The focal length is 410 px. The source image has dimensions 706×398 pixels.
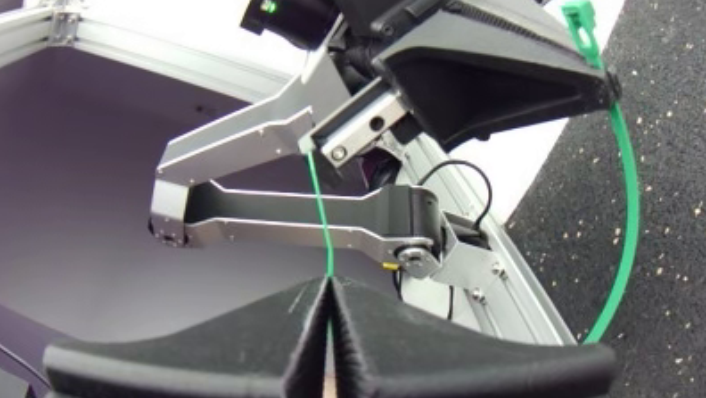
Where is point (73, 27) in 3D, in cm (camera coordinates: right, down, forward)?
(-51.3, -31.1, 56.9)

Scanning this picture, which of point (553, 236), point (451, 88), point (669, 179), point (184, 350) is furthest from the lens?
point (553, 236)

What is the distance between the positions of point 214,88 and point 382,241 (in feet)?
1.523

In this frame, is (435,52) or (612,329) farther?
(612,329)

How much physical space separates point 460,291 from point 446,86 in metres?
0.439

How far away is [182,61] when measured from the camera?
2.148 ft

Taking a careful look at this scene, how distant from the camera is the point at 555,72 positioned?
9.6cm

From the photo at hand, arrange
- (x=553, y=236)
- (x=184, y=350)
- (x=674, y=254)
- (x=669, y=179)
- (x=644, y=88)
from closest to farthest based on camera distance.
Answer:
(x=184, y=350) < (x=674, y=254) < (x=669, y=179) < (x=644, y=88) < (x=553, y=236)

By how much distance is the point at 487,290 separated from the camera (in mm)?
431

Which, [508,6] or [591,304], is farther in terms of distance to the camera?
[591,304]

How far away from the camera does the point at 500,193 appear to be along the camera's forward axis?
1.691 feet

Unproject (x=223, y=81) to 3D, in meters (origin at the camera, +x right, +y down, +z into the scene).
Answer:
(-0.233, -0.212, 0.687)

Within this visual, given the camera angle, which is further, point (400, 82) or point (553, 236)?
point (553, 236)

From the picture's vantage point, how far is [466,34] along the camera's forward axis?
12.3cm

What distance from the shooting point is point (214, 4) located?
648 millimetres

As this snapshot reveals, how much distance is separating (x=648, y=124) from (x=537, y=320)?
21.1cm

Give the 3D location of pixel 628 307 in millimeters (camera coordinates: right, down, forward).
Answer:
(232, 94, 276)

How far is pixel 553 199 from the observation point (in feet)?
1.321

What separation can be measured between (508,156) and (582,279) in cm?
22.7

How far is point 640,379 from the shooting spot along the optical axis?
238 millimetres

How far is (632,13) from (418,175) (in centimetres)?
44.5

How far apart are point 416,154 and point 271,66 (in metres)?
0.306

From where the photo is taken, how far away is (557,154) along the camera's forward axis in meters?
0.413
